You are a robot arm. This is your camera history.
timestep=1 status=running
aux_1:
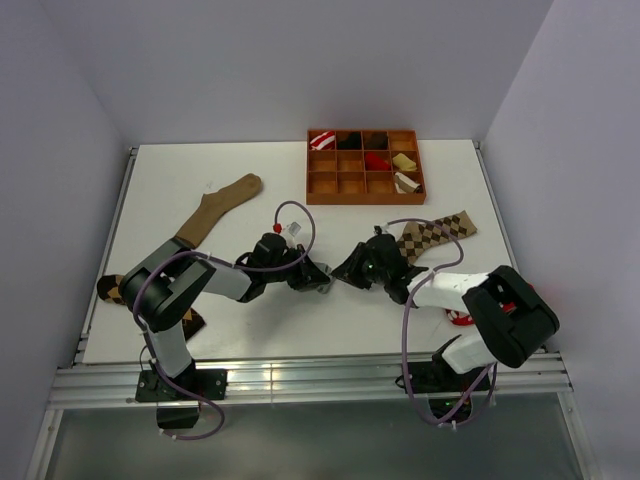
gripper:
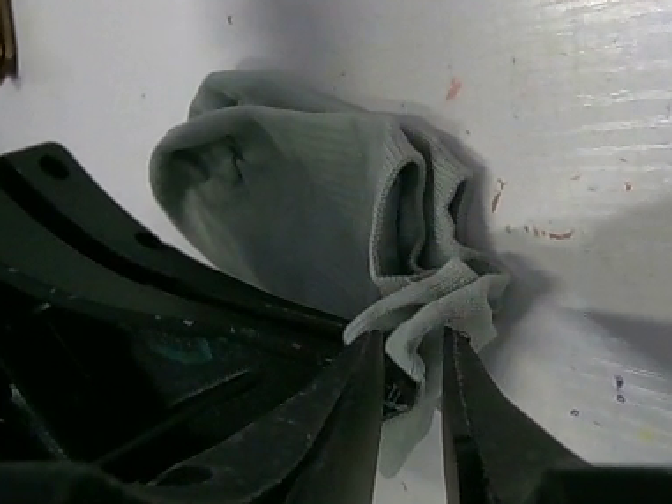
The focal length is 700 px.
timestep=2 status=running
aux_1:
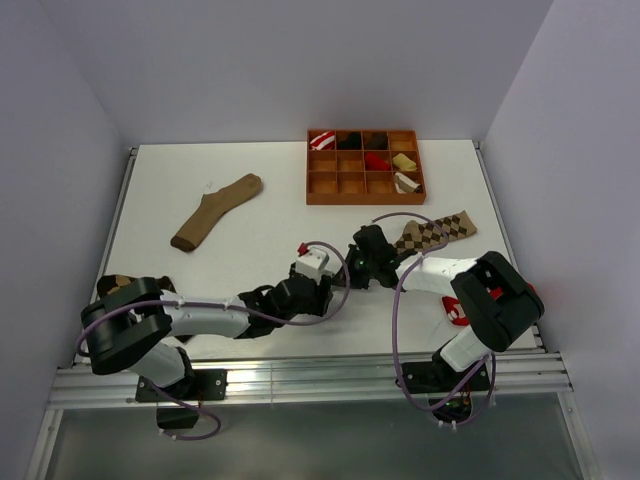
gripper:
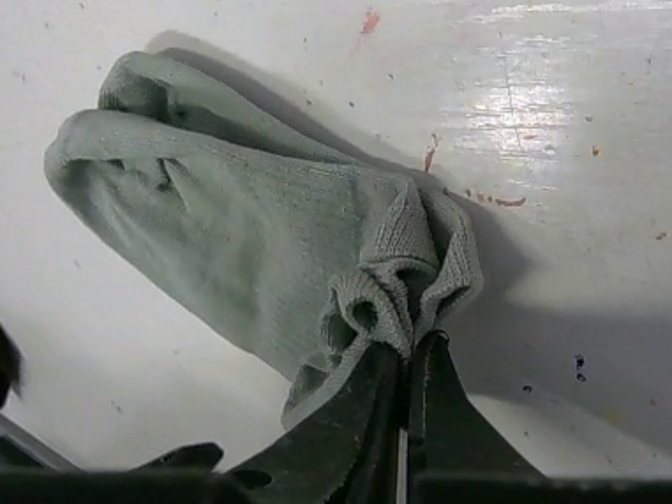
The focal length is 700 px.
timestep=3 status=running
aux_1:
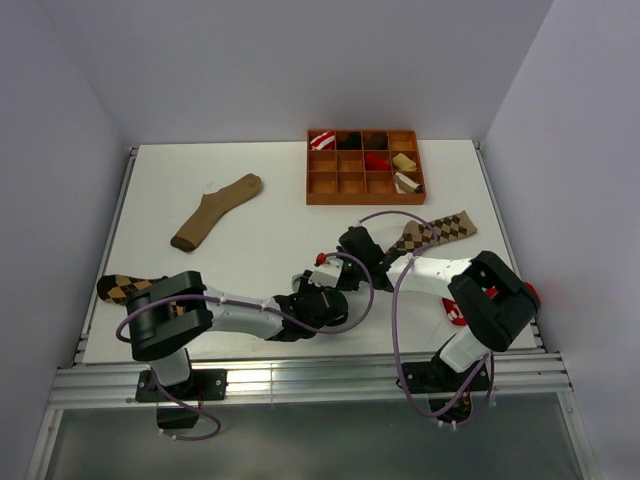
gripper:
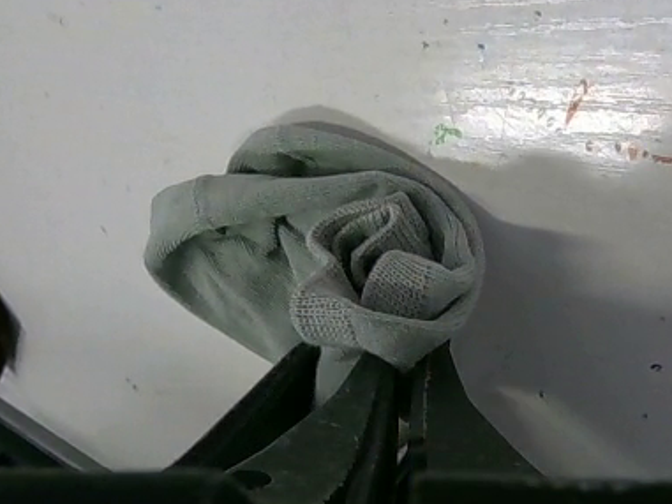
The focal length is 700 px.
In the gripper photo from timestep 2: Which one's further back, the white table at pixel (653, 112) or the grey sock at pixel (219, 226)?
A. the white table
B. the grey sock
B
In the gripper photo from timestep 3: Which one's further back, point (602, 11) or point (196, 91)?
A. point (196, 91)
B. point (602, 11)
A
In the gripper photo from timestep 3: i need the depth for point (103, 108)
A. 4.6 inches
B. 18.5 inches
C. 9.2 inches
C
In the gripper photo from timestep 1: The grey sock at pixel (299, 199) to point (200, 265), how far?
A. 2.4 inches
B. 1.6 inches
B
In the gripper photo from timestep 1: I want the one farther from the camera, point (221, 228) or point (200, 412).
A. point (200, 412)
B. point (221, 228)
B
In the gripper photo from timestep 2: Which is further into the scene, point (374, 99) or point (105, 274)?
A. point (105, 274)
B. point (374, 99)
A
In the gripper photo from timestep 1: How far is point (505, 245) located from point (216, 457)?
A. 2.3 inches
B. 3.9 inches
B
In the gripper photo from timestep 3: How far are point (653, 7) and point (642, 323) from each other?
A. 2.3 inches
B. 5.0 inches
A
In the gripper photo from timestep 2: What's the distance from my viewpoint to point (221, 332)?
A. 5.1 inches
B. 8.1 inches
B
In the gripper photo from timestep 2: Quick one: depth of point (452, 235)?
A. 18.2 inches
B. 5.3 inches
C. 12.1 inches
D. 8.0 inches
B
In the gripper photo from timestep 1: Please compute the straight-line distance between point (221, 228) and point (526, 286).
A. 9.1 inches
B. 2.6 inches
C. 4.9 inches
C
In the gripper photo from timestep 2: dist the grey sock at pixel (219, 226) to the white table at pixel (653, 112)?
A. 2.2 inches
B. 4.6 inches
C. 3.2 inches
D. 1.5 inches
B
